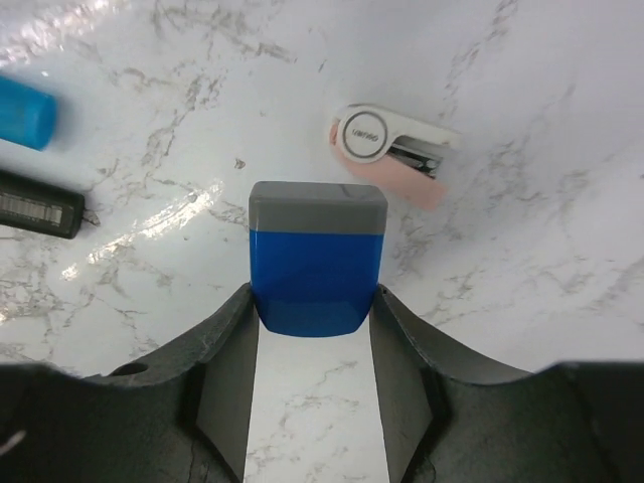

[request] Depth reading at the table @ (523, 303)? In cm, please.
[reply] About 25.4 cm from the camera.
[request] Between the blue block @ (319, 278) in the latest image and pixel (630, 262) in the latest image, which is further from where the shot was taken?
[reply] The more distant is pixel (630, 262) in the latest image.
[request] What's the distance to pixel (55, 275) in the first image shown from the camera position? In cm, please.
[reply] The camera is 20.7 cm from pixel (55, 275) in the first image shown.
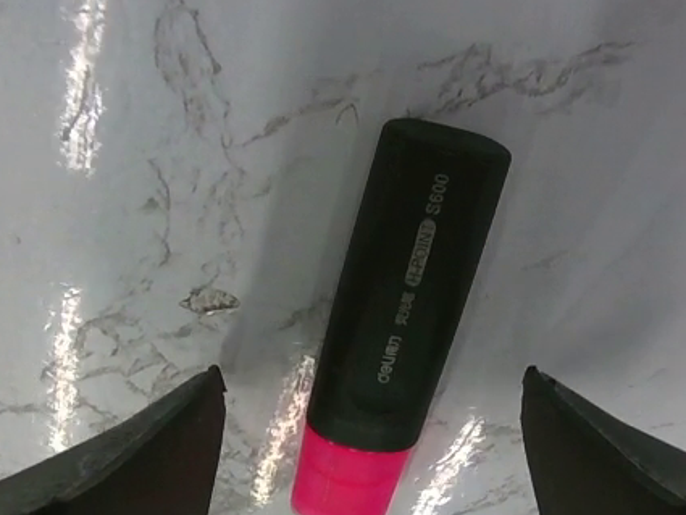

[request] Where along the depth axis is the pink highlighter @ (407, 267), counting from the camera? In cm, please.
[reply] Its depth is about 12.1 cm.
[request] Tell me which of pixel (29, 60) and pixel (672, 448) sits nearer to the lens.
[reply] Pixel (672, 448) is closest.
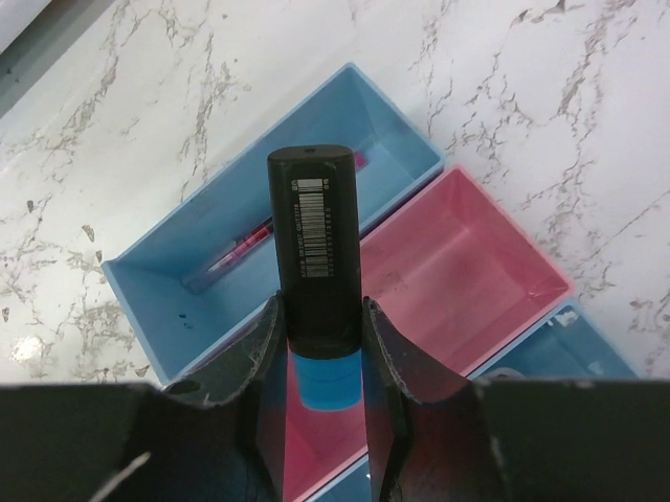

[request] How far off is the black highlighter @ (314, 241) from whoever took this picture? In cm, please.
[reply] Looks like 12.0 cm.
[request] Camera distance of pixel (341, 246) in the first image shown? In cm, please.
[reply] Looks like 12.9 cm.
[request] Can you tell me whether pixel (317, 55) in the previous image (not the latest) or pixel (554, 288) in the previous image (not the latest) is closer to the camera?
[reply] Pixel (317, 55) in the previous image (not the latest) sits closer.
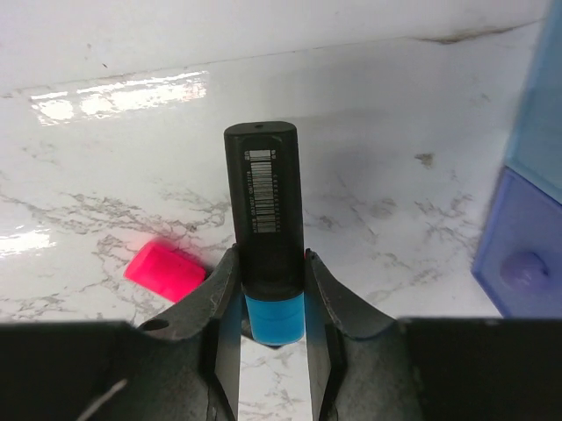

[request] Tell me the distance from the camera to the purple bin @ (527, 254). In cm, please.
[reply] Close to 15.6 cm.
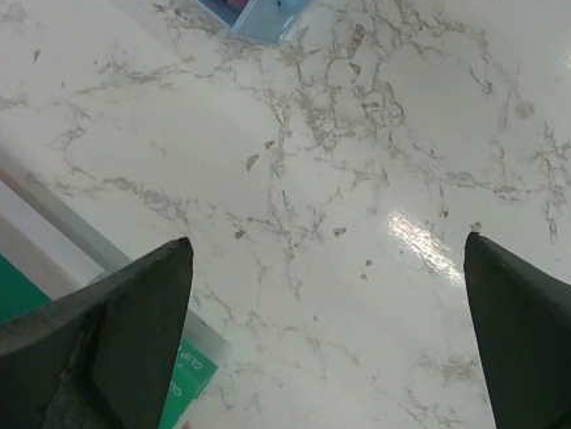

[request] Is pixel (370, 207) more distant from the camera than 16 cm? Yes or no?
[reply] Yes
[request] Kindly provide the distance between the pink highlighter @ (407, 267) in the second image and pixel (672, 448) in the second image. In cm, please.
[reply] They're about 5.5 cm apart.
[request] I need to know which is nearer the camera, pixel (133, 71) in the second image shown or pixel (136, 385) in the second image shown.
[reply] Pixel (133, 71) in the second image shown is closer to the camera.
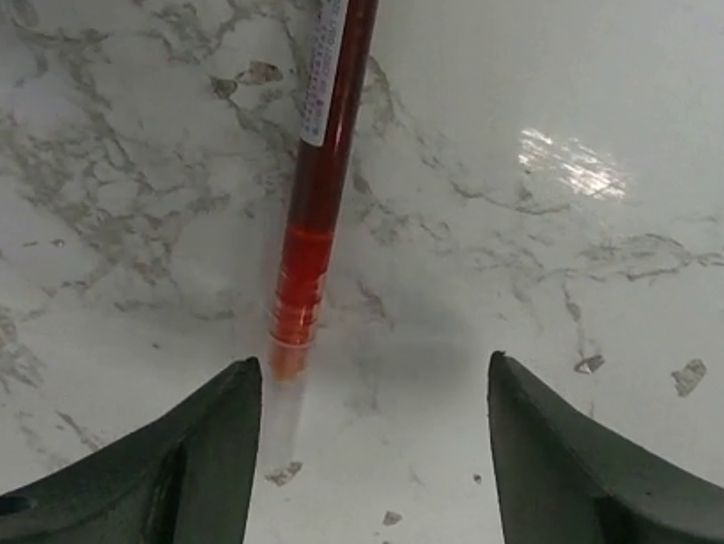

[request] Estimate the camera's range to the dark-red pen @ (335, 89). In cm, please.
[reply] That's 12.2 cm.
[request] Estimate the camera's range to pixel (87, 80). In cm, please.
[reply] Somewhere near 13.1 cm.
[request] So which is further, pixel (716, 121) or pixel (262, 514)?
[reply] Pixel (262, 514).
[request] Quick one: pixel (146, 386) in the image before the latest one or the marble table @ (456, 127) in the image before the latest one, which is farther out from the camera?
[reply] My answer is the marble table @ (456, 127) in the image before the latest one.
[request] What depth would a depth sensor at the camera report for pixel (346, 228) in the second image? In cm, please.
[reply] It's roughly 13.2 cm from the lens.
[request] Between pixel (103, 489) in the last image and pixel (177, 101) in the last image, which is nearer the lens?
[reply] It looks like pixel (103, 489) in the last image is nearer.
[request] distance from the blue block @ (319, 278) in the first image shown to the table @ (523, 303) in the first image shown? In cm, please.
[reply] It comes to 18.1 cm.
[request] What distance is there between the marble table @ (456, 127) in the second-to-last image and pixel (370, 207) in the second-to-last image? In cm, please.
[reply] Roughly 8.9 cm in a straight line.
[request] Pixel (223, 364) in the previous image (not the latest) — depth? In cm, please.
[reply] That's 46.2 cm.
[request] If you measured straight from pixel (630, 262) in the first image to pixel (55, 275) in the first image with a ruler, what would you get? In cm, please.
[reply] 34.8 cm
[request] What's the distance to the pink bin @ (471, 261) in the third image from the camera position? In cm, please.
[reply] Somewhere near 24.2 cm.
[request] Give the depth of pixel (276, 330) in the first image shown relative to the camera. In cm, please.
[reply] 14.2 cm, roughly.
